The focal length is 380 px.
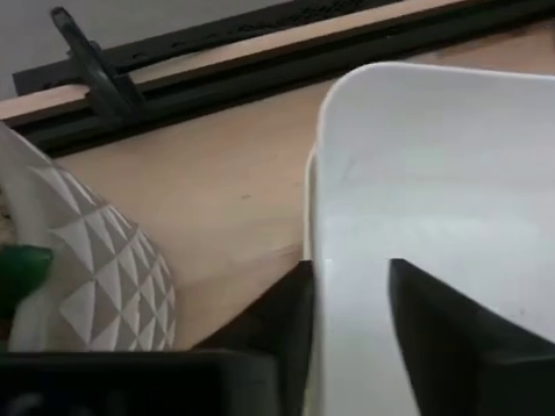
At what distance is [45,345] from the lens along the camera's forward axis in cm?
8.4

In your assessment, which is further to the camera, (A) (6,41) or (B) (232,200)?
(A) (6,41)

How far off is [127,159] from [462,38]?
9.26 inches

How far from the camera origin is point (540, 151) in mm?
167

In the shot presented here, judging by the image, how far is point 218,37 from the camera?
0.576 meters

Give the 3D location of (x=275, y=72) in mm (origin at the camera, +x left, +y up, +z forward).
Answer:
(1, 82, 230)

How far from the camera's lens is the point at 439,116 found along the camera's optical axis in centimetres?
14.6

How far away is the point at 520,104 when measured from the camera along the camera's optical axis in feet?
0.454

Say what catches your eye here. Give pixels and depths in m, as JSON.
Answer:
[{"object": "green plant", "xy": [20, 273], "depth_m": 0.082}]

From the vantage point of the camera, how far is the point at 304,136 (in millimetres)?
234

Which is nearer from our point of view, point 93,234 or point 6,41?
point 93,234

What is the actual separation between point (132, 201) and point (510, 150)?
0.657 ft

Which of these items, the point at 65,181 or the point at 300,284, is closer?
the point at 300,284

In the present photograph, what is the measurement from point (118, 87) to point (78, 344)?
0.156 meters

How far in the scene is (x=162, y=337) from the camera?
159 millimetres

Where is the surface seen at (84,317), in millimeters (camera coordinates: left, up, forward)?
(48, -27, 98)

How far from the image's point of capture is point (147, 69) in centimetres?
23.4

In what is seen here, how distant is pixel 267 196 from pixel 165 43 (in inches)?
17.71
